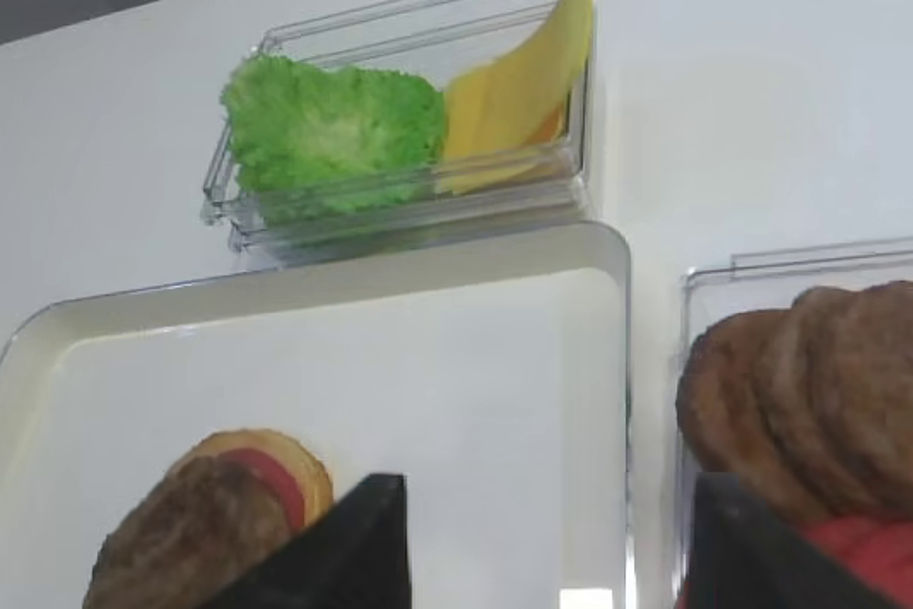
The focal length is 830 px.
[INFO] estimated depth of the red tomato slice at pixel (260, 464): 376mm
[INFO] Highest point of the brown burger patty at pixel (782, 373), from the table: 58mm
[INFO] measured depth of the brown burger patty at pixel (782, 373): 292mm
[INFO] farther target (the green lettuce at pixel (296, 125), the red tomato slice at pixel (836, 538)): the green lettuce
